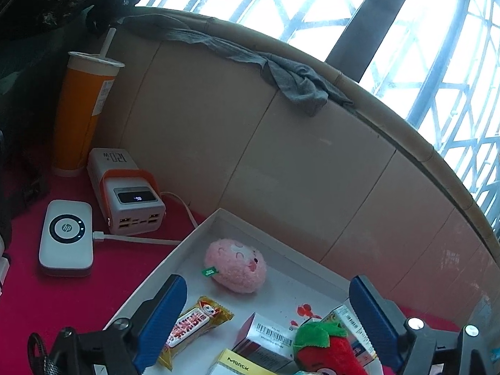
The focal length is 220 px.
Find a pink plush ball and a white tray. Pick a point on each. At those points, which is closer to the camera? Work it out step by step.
Pink plush ball: at (240, 265), depth ~ 22.6 cm
White tray: at (297, 280), depth ~ 32.1 cm
Depths: 22.6 < 32.1
Closer to the camera: pink plush ball
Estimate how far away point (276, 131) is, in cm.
28.6
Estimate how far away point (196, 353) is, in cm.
15.5
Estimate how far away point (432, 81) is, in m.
0.362
